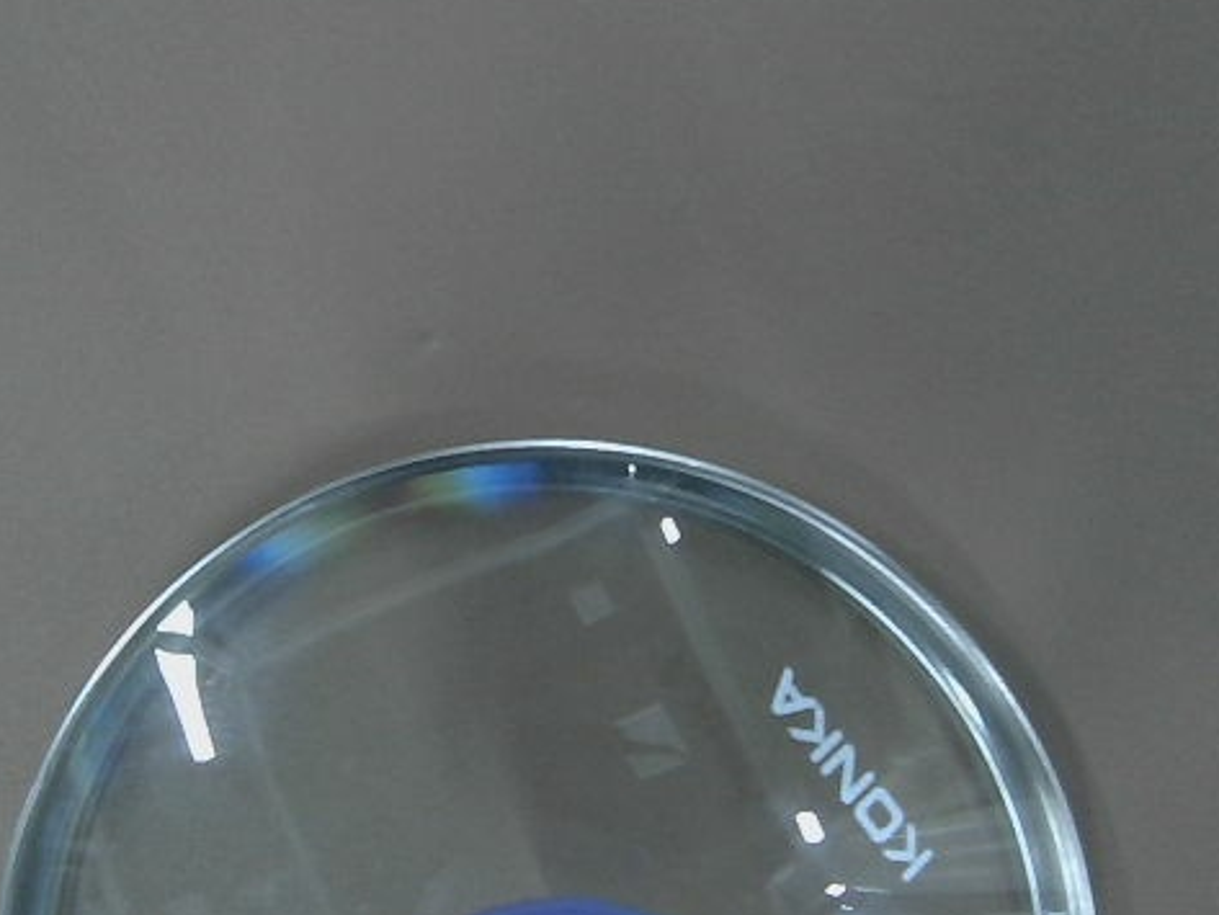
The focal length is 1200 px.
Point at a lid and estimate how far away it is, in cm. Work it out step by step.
Position in the image: (547, 738)
Edges: (42, 768), (1055, 768)
Span in the image = 1055 - 42 = 1013 px
Real span ≈ 17.0 cm
Depth = focal length · real span / span in the image = 1200 · 17.0 / 1013 = 20.1 cm
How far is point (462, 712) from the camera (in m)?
0.202
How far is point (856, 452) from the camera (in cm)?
20.2
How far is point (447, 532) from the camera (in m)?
0.201
